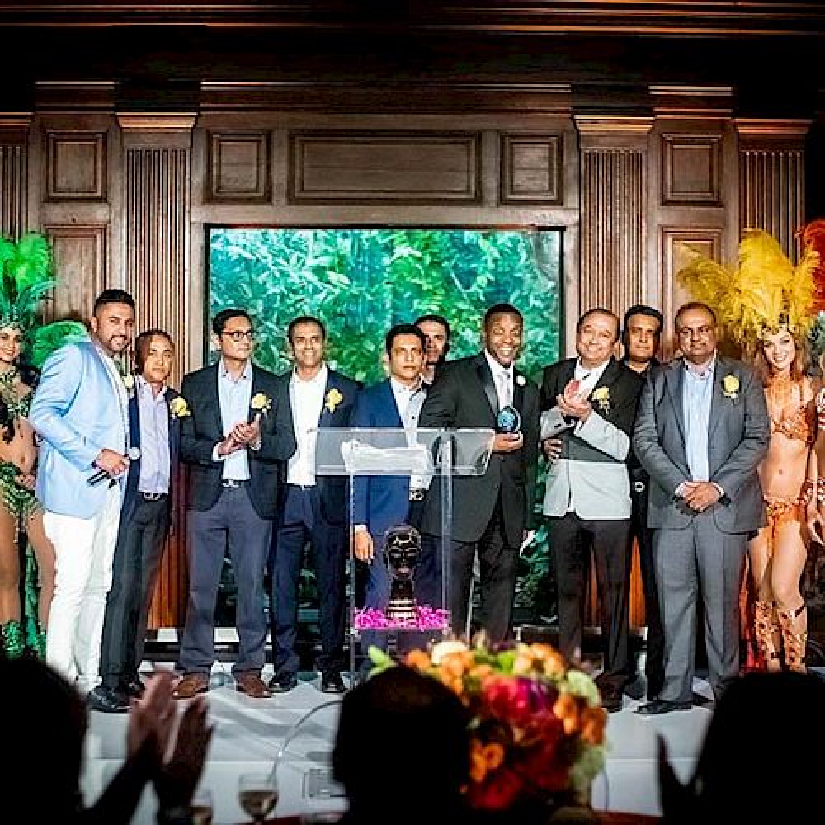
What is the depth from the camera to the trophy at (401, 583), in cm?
577.3
